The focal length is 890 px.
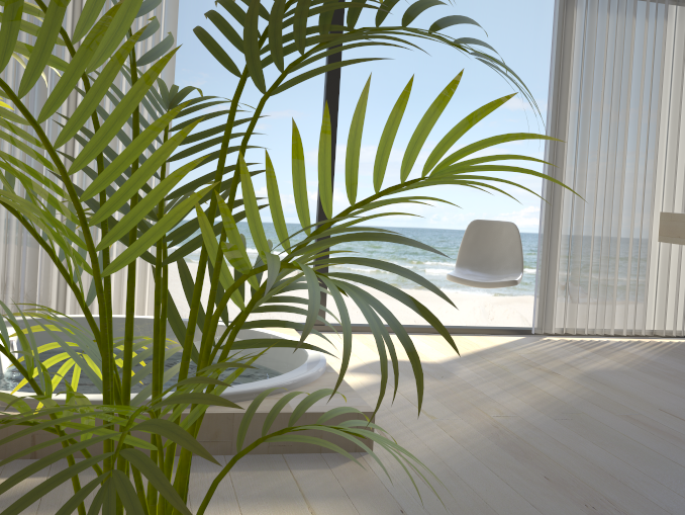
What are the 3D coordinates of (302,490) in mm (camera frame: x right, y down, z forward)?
(-103, 612, 2407)

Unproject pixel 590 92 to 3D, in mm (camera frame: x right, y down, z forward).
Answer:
(1430, -949, 5044)

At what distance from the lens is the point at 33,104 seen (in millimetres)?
4457

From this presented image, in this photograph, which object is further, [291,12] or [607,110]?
[607,110]

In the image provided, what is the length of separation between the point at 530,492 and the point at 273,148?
1295 centimetres

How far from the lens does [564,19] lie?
4964 mm

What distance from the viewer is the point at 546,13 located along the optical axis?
49.2ft

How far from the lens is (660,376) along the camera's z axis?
165 inches

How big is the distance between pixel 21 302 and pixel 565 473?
9.62 feet

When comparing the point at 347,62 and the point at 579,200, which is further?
the point at 579,200

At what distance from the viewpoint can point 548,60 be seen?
15.1 m

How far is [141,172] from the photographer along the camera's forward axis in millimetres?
983

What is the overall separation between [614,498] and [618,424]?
852 mm

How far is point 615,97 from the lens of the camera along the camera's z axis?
16.7ft

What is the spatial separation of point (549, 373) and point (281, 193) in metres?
11.3

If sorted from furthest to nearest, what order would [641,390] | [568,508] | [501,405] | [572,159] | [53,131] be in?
[572,159] → [53,131] → [641,390] → [501,405] → [568,508]

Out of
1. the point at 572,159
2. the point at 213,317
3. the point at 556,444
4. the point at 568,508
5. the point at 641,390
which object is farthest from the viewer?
the point at 572,159

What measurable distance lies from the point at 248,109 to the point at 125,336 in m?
14.1

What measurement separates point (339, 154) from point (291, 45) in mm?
14146

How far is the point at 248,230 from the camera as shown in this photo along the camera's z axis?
15.1 metres

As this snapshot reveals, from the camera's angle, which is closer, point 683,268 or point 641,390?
point 641,390

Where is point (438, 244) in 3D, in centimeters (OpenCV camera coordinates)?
(167, -23, 1541)

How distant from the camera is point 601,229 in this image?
5.14m
